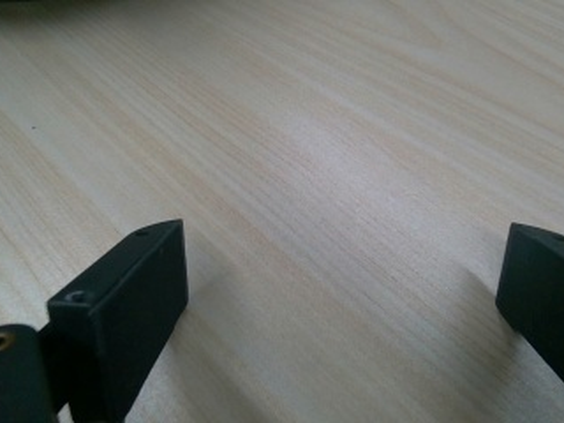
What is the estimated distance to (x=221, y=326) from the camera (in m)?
0.111

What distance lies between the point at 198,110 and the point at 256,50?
4.0cm

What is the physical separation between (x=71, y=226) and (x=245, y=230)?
58 millimetres

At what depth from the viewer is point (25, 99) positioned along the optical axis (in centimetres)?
15.9

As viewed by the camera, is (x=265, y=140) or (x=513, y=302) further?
(x=265, y=140)

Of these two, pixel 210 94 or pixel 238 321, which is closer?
pixel 238 321

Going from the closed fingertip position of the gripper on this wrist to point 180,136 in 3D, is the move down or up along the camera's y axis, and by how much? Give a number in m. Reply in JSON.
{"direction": "up", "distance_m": 0.034}

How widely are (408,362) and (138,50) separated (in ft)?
0.530

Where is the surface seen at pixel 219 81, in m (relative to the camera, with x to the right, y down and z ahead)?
(-0.025, -0.053, 0.157)

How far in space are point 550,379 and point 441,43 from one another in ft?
0.439

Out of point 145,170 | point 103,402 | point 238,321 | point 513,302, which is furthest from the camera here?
point 145,170

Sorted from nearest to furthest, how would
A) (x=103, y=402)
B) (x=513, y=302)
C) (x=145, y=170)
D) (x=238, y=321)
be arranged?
(x=103, y=402) → (x=513, y=302) → (x=238, y=321) → (x=145, y=170)

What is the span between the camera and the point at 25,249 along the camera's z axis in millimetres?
127

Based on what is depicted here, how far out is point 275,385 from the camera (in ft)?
0.332

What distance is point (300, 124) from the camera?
14.4 centimetres

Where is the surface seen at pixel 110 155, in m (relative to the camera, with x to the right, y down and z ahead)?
(-0.062, -0.020, 0.142)

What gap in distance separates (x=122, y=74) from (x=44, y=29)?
5.3 cm

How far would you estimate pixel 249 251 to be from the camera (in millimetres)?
122

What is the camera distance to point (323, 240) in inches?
4.81

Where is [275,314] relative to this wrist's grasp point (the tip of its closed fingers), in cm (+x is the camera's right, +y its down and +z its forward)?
(-1.7, 2.3, -0.2)

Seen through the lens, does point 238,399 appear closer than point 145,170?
Yes

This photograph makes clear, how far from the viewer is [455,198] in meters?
0.126

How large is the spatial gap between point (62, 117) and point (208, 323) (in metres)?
0.102

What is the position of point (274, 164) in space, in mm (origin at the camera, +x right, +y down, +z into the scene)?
(-3, -17, 137)

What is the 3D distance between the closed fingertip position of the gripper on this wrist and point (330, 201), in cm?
2.0

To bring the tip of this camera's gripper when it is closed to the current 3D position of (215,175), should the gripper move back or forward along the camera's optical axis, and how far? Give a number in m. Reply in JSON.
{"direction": "forward", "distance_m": 0.024}

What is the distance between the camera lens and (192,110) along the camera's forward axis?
0.150 metres
